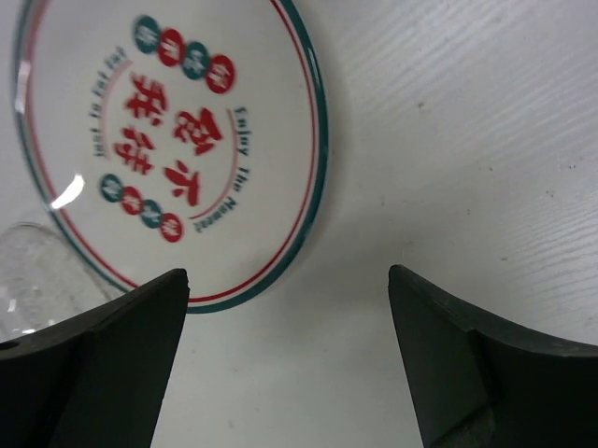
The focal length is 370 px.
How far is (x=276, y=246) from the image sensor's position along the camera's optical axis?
0.203m

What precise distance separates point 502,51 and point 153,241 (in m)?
0.211

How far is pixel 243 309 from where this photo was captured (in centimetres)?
22.4

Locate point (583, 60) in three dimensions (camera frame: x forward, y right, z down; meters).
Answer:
(0.133, 0.103, -0.061)

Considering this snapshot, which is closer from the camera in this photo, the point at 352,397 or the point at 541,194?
the point at 541,194

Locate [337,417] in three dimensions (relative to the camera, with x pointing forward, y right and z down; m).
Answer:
(0.220, 0.022, 0.115)

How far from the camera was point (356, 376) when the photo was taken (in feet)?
0.680

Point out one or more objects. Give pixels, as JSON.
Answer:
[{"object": "clear glass plate", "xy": [33, 271]}]

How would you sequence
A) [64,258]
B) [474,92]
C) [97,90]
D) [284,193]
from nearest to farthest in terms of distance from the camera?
[474,92], [284,193], [97,90], [64,258]

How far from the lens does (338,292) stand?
19.7 cm

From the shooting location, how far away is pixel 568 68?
0.135m

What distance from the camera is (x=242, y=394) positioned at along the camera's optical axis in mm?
245

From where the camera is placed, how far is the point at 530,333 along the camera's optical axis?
0.079 metres

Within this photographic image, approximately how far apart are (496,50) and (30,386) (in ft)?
0.574

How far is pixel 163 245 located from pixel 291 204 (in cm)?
9.6

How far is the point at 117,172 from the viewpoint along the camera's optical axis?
0.232 metres

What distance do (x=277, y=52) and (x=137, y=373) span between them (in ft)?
0.482

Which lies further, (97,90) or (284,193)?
(97,90)
